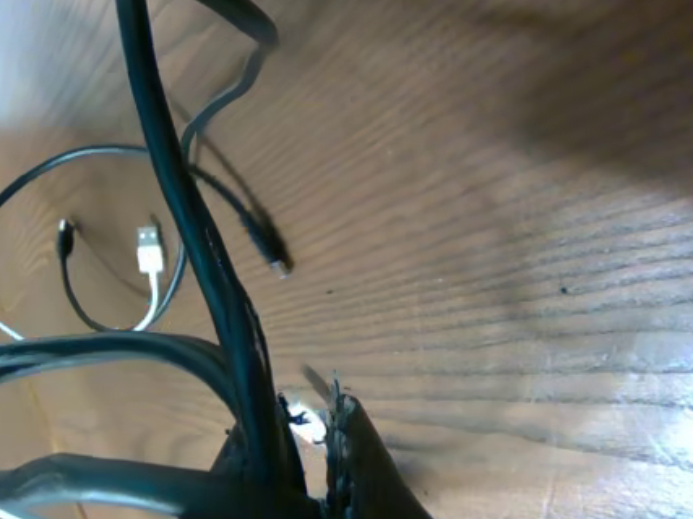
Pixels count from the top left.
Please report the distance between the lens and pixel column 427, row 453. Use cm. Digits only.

19.1

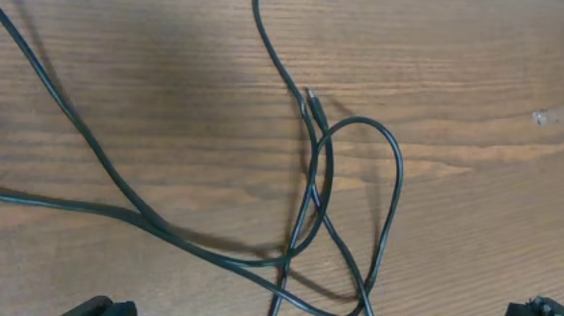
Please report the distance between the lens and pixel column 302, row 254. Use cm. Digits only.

31.5

